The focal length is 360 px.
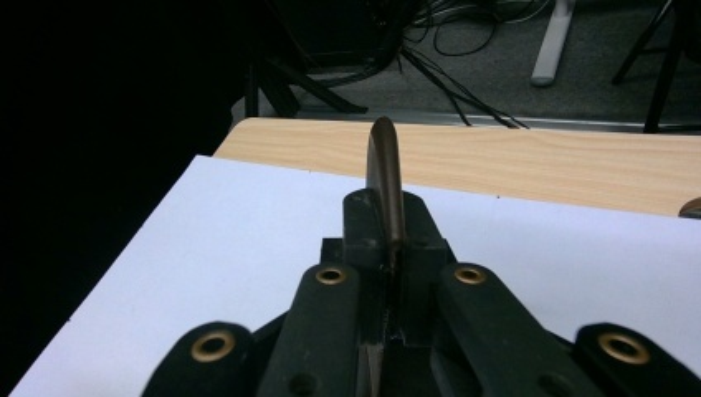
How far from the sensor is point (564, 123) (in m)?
1.090

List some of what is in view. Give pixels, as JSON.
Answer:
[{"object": "pen", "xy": [384, 176]}]

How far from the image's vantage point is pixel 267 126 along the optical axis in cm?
52.1

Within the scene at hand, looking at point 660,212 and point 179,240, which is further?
point 179,240

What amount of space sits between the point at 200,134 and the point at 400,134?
3.746 feet

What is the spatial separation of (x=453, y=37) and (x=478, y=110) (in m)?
0.479

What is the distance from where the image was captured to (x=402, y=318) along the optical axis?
8.5 cm

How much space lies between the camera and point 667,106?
100.5 cm

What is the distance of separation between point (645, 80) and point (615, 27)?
297 millimetres

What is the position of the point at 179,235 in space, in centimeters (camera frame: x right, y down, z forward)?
(-19.5, 4.2, 41.2)

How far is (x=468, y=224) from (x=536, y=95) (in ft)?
3.624

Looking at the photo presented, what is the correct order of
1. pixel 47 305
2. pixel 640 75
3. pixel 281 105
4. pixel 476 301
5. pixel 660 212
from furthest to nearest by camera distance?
pixel 281 105
pixel 640 75
pixel 47 305
pixel 660 212
pixel 476 301

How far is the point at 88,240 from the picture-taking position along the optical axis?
1040mm

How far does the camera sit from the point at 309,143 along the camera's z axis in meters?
0.465

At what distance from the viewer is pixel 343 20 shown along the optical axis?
4.780 feet

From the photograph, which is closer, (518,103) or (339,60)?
(518,103)

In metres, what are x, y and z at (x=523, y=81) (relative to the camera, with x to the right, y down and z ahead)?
(0.611, -0.411, 1.251)

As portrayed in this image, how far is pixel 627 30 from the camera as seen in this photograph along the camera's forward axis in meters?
1.219
